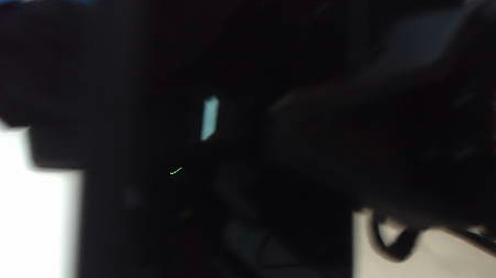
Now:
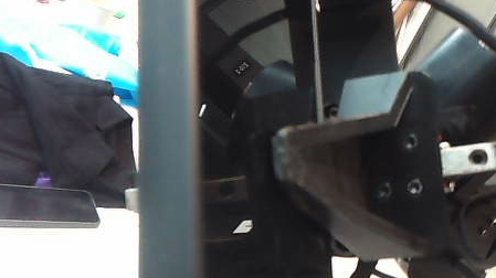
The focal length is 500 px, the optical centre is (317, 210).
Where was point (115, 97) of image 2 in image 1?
hidden
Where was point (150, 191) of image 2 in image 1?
moved
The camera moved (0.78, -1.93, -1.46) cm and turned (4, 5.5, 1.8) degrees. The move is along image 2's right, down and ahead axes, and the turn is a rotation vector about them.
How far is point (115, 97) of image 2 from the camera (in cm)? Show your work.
Same point in image 1: hidden, so can't triangulate
Depth ≈ 86.6 cm
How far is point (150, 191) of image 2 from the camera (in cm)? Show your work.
Same point in image 1: it moved, so can't triangulate
Depth ≈ 7.8 cm
